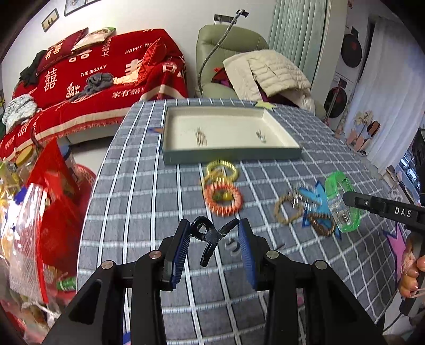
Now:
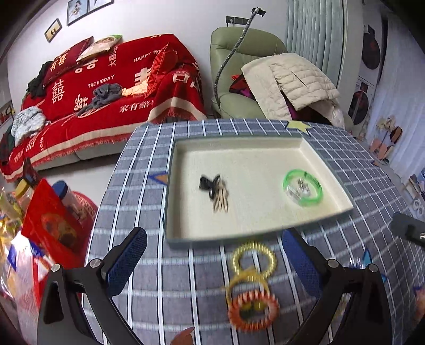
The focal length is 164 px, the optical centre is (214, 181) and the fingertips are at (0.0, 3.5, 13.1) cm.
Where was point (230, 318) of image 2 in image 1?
[205, 203]
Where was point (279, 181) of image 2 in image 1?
[243, 133]
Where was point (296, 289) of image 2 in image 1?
[255, 192]
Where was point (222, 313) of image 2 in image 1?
[200, 202]
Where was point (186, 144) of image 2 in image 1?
[175, 110]
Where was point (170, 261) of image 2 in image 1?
[163, 171]
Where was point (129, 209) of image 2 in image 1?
[133, 147]
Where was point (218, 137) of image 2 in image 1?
[198, 105]
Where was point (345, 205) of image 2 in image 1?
[290, 145]
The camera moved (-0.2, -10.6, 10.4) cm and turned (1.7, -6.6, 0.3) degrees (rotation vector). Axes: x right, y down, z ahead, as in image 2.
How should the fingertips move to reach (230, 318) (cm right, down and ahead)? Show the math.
In image 1: (205, 203)
Lens distortion: too large to triangulate
Depth by eye ≈ 12.2 cm
Right of the camera ≈ 1.6 cm
Down from the camera ≈ 13.8 cm
Offset = (right, down, depth) − fingertips = (1.6, 13.8, 12.2) − (0.0, 3.5, 13.1) = (1.6, 10.3, -0.9) cm
Between the fingers? no
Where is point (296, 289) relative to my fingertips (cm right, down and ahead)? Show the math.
In image 1: (255, 192)
Lens distortion: too large to triangulate
Depth by eye ≈ 14.9 cm
Right of the camera ≈ 9.9 cm
Down from the camera ≈ 13.1 cm
Offset = (right, down, depth) − fingertips = (9.9, 13.1, 14.9) − (0.0, 3.5, 13.1) = (9.9, 9.6, 1.8) cm
Between the fingers? no
